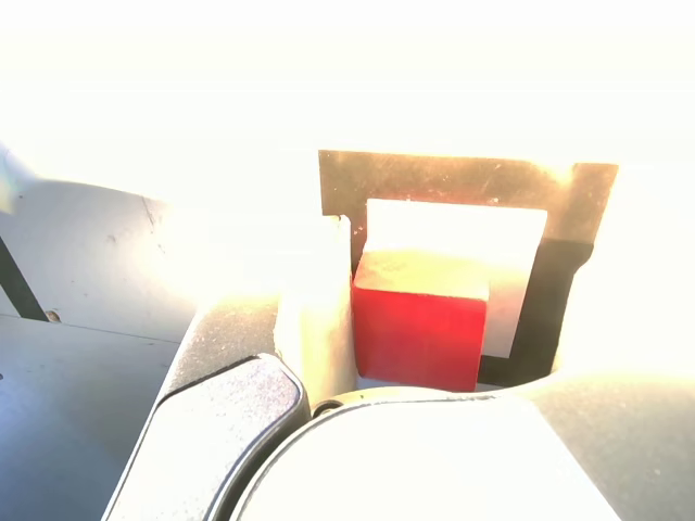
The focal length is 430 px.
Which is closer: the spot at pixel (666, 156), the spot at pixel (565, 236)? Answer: spot at pixel (666, 156)
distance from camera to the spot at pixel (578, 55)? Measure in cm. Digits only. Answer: 11.5
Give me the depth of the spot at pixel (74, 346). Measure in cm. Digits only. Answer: 25.2
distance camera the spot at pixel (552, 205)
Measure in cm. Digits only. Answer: 14.0
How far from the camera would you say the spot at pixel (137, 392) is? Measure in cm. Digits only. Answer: 26.2
